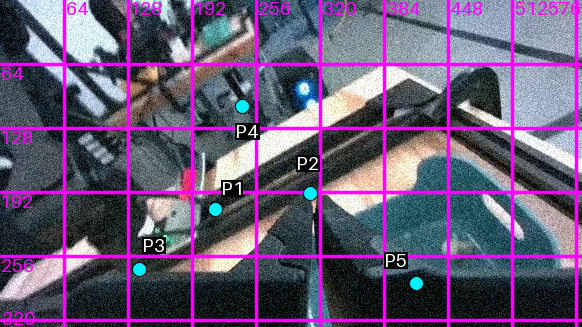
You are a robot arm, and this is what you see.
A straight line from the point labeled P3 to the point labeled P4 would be two hundred forty-nine centimetres long.
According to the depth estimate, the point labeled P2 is thirty-two centimetres from the camera.
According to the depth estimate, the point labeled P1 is thirty-seven centimetres from the camera.
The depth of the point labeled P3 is thirty-three centimetres.
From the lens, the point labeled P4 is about two hundred seventy-two centimetres away.
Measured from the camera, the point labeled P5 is four centimetres away.
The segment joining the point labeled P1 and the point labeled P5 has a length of thirty-five centimetres.
